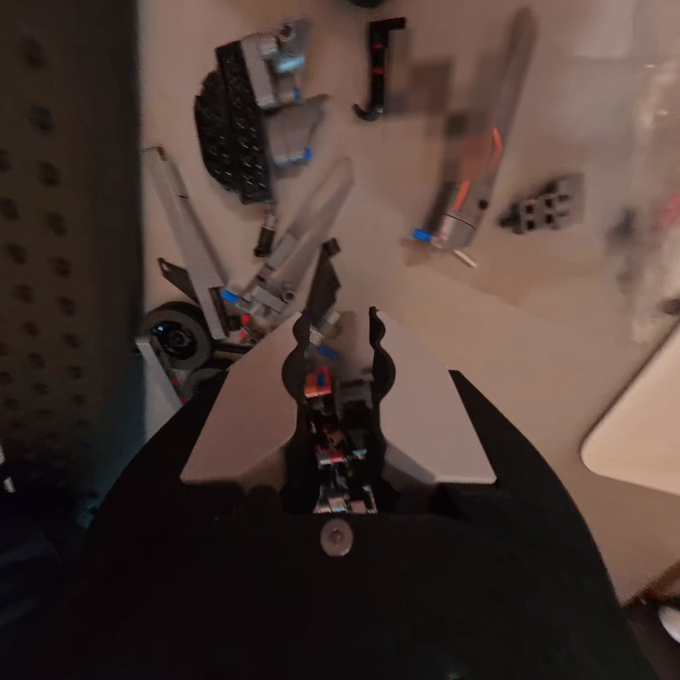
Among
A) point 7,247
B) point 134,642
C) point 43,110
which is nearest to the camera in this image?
point 134,642

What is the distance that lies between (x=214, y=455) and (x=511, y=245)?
0.179 meters

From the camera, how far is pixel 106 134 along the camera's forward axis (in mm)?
131

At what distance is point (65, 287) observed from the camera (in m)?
0.155

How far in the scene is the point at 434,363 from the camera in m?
0.097

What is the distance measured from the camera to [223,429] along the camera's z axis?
0.073 m

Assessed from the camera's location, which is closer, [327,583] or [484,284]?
[327,583]

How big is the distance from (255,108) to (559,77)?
14.2 centimetres

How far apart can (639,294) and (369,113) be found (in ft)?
0.624

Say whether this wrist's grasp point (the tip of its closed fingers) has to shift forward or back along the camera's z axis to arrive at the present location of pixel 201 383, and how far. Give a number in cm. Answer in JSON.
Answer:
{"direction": "forward", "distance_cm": 3.6}

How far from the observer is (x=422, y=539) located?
4.9 centimetres

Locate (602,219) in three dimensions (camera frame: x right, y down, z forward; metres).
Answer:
(0.144, -0.066, 0.157)

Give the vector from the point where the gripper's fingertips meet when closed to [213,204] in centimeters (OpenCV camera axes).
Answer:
(-7.0, -6.0, 0.4)

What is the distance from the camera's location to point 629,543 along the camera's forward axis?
10.61 inches

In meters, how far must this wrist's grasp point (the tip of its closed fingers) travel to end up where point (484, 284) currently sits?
0.091

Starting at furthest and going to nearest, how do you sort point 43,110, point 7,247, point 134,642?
point 7,247
point 43,110
point 134,642

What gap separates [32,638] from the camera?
188 mm

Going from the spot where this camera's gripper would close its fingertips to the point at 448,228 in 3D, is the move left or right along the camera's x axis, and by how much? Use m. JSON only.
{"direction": "right", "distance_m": 0.055}

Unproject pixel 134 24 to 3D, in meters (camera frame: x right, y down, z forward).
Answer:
(-0.090, -0.138, 0.125)

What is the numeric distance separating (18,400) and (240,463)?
0.224 m

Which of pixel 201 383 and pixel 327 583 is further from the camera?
pixel 201 383

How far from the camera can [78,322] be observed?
0.536ft

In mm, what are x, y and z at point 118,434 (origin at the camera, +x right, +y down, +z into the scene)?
(-156, 66, 202)

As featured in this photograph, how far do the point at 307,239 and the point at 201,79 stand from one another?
0.085 metres

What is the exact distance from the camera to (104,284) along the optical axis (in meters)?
0.157

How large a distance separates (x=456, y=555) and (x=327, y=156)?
0.167 m
